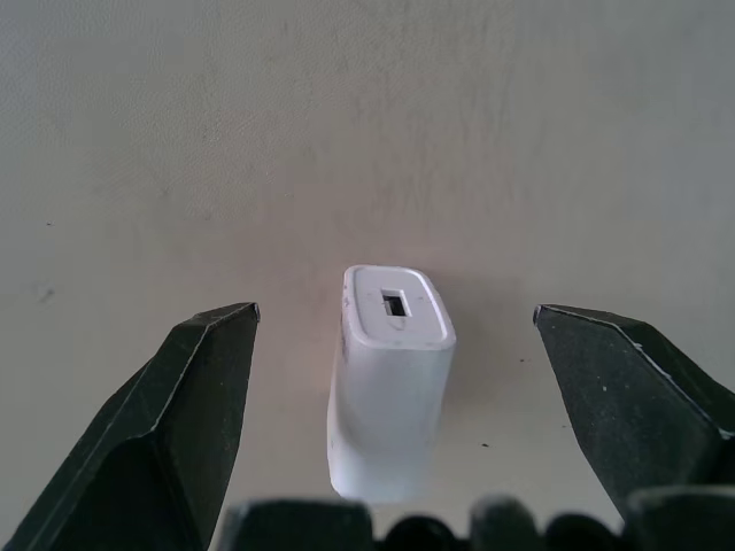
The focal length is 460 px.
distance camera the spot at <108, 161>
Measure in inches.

about 4.5 in

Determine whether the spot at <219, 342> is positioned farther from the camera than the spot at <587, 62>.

nope

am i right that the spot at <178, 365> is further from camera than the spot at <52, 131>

nope

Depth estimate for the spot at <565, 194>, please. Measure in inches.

about 4.9 in

